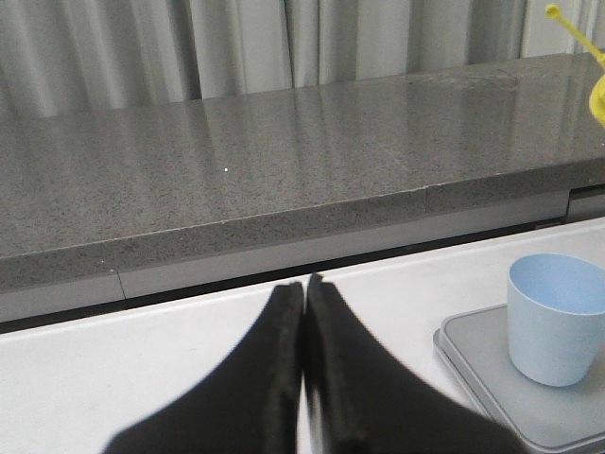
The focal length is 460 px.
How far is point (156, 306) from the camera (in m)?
0.55
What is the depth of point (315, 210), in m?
0.54
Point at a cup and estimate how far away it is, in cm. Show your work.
Position in the image: (555, 288)
Edge pixels: (556, 253), (556, 386)
Size in pixels = 386 - 253 = 133 px
True size: about 10.1 cm
Distance = focal length * true size / size in pixels = 460 * 10.1 / 133 = 34.9 cm
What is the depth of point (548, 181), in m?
0.60
